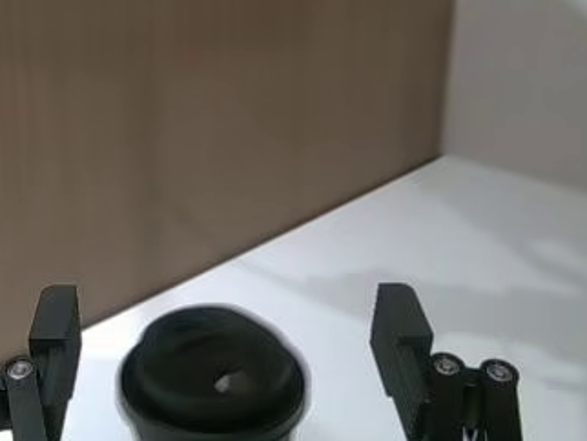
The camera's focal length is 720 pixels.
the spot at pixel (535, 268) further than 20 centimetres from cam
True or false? True
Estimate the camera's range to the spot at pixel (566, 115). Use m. Estimated at 0.762 metres.
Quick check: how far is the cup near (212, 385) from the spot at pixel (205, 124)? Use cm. ~27.3 centimetres
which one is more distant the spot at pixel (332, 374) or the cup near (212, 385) Probably the spot at pixel (332, 374).
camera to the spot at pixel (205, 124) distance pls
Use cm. Close to 53.6 centimetres.
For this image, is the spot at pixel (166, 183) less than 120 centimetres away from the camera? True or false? True
